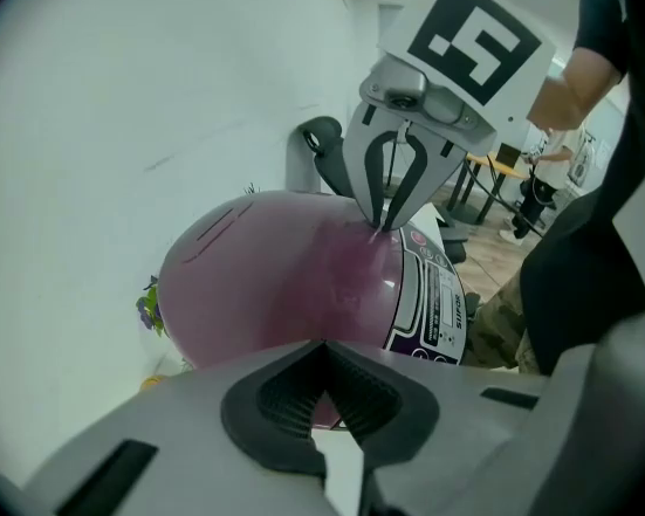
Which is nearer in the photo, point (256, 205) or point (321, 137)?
point (256, 205)

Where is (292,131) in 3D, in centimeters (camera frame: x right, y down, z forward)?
(-13.0, -53.9, 64.8)

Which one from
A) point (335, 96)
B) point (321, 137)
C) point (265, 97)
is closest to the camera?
point (265, 97)

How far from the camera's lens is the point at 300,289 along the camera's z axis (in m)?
0.132

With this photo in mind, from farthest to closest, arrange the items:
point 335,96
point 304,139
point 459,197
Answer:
point 459,197 → point 335,96 → point 304,139

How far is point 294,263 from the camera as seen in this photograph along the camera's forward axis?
0.471 ft

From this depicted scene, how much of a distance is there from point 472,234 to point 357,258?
2333mm

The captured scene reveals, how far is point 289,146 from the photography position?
663mm

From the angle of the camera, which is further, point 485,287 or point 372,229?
point 485,287

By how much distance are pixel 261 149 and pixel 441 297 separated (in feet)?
2.036

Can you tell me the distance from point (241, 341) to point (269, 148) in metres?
0.630

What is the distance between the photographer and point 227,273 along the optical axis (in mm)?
139

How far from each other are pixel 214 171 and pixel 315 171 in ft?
2.362

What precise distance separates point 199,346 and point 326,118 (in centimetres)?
100.9

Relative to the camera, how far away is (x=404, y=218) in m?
0.160

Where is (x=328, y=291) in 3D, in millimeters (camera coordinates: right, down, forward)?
(4, 26, 131)

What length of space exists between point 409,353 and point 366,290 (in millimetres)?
60

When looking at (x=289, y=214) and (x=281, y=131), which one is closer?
(x=289, y=214)

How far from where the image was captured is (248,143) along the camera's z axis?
1.458ft

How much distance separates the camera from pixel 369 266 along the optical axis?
0.146 meters

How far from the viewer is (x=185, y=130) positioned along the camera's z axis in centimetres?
25.9

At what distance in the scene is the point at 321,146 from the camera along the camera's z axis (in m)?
0.676

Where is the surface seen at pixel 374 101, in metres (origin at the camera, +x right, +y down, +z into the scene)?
(0.038, -0.115, 0.100)
